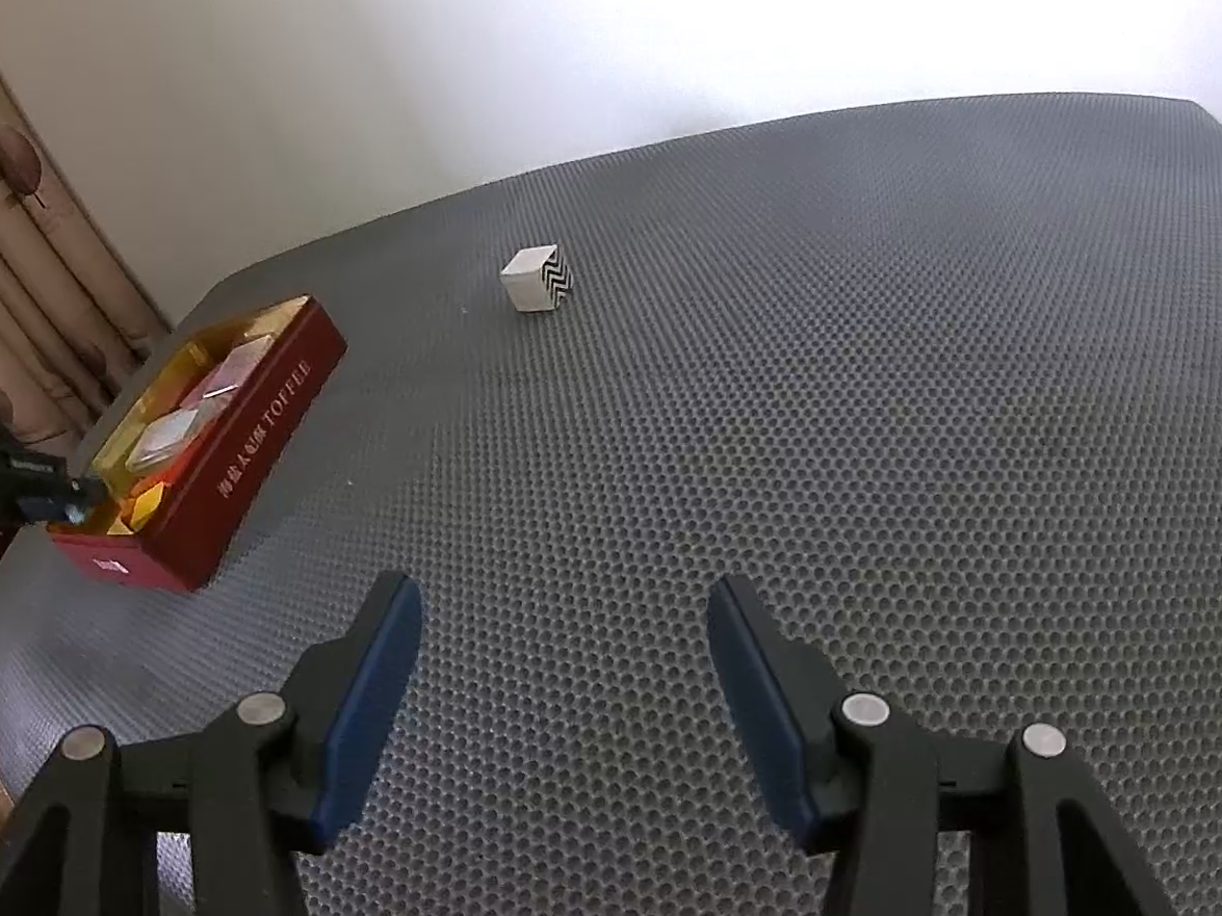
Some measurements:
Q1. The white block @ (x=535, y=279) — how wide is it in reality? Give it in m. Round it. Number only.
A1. 0.04

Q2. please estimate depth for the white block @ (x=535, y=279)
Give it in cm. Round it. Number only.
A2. 40

